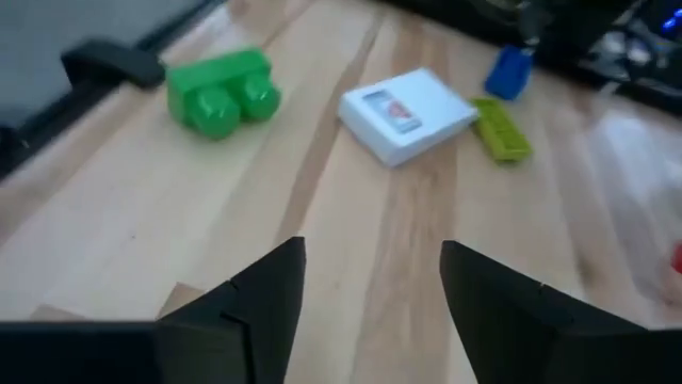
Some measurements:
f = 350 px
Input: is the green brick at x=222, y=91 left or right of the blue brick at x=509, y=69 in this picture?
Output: Left.
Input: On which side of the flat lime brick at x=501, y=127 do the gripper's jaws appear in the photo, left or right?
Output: Left.
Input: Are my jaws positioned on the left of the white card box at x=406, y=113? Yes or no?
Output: Yes.
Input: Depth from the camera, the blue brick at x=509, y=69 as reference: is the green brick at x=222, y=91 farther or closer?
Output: Closer.
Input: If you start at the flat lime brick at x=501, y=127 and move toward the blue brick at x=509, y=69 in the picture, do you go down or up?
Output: Up.
